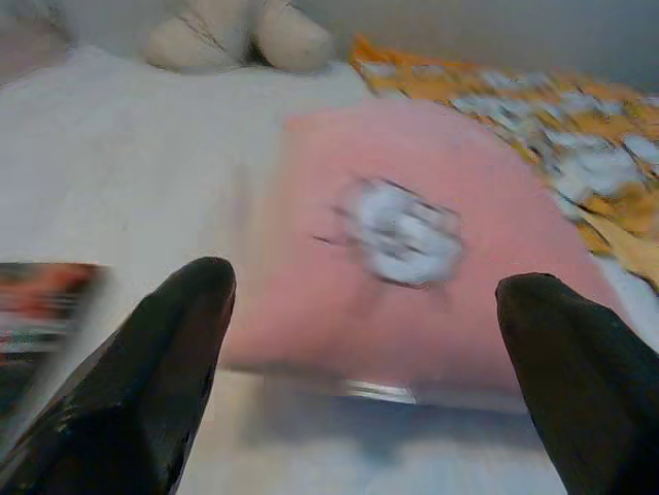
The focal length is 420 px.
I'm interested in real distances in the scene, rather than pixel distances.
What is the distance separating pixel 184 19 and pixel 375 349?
104.9cm

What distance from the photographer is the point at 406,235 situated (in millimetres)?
260

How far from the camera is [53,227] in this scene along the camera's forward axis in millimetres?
434

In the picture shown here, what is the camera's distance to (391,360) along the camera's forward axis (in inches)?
8.92

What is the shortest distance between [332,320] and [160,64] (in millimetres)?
994

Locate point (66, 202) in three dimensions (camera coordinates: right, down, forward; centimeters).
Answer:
(-30.4, -5.4, 47.5)

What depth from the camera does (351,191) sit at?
0.287 m

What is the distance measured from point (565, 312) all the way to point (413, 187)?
8.74 inches

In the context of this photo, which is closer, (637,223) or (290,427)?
(290,427)

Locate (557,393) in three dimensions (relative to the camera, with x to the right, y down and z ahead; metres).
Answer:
(0.042, 0.027, 0.077)

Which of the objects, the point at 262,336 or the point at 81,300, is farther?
the point at 81,300

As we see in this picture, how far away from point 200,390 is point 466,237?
217mm

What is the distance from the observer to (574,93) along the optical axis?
104.9 centimetres

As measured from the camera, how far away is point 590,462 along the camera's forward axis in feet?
0.224

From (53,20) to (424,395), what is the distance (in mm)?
1294

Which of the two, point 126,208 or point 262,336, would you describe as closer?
point 262,336

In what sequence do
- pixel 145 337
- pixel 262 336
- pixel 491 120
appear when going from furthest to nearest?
pixel 491 120 → pixel 262 336 → pixel 145 337

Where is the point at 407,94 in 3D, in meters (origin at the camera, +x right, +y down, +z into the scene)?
(0.168, -0.345, 0.927)

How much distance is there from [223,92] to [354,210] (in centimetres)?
69.8

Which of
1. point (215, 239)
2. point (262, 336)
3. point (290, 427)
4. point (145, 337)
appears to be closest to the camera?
point (145, 337)

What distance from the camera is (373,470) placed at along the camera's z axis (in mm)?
262

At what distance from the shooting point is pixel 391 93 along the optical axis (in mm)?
931

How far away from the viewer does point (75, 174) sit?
20.91 inches
